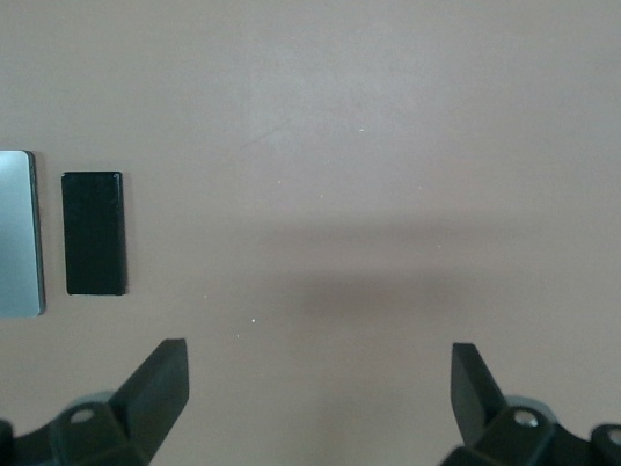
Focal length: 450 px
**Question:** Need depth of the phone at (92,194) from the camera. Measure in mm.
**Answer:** 556 mm

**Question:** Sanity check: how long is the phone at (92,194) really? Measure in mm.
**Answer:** 154 mm

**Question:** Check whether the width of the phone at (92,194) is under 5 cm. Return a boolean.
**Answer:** false

